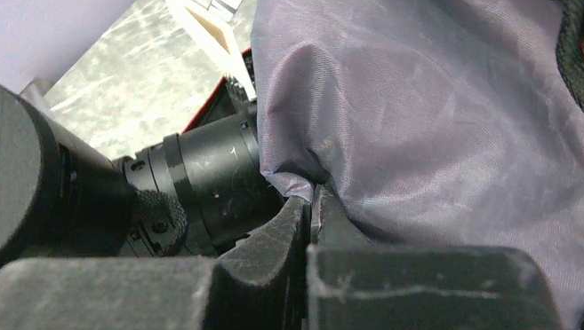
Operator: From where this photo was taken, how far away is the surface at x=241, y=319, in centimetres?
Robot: 4.6 cm
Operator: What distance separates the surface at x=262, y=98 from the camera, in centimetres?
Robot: 13.1 cm
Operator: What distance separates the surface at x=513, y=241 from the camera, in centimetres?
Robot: 11.4 cm
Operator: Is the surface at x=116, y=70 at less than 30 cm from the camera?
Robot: nope
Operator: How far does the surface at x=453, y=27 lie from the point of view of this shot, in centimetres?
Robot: 12.8 cm
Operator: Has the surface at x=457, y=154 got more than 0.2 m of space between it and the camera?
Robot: nope
